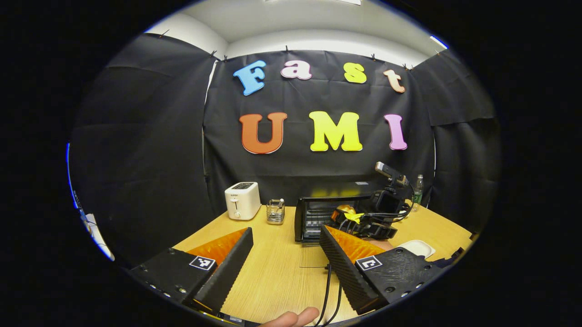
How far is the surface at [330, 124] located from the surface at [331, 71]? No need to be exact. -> roughly 49 centimeters
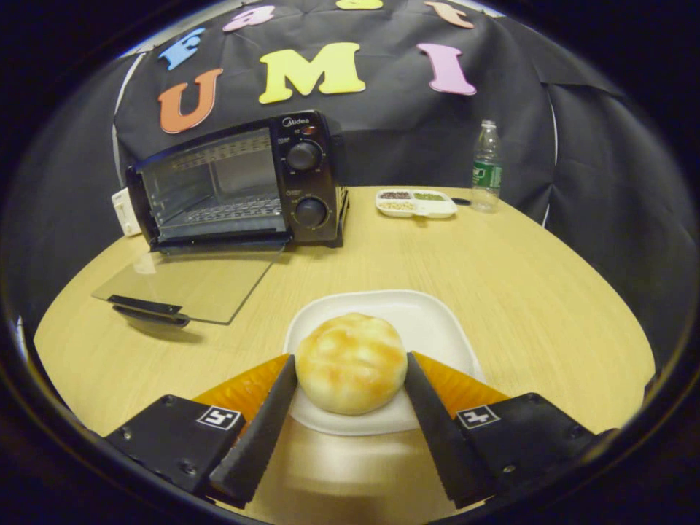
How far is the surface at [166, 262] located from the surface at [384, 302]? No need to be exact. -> roughly 37 centimeters
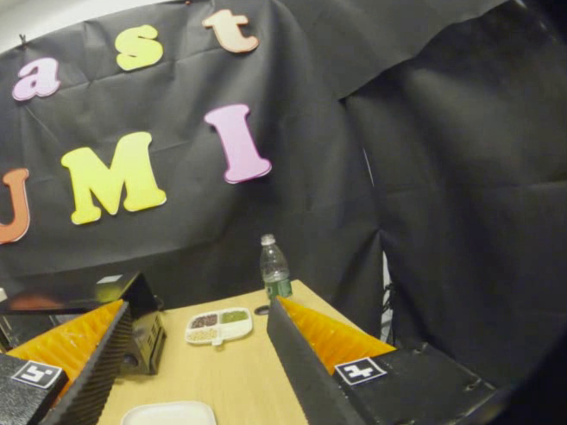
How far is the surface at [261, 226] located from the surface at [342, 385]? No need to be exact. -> roughly 85 centimeters
